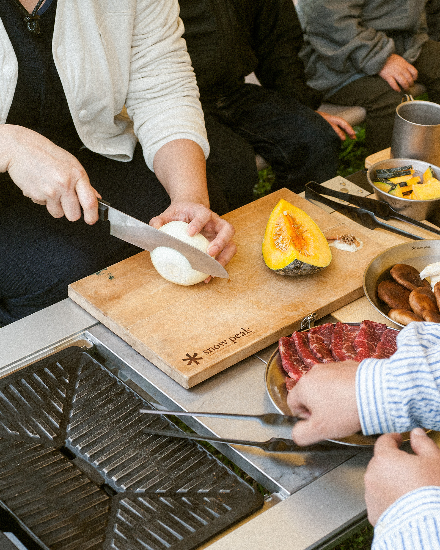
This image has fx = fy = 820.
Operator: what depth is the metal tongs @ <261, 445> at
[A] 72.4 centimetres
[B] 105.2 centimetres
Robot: [B] 105.2 centimetres
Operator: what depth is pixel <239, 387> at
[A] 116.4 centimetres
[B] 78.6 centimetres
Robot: [A] 116.4 centimetres
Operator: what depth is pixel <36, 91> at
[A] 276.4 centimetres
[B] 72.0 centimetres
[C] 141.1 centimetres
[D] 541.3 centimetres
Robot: [C] 141.1 centimetres
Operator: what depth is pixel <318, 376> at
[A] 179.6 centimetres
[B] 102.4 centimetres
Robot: [B] 102.4 centimetres
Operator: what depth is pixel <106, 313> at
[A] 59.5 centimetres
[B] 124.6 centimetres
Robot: [B] 124.6 centimetres
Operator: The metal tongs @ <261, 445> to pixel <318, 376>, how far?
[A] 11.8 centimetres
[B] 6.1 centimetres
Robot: [A] 11.8 centimetres
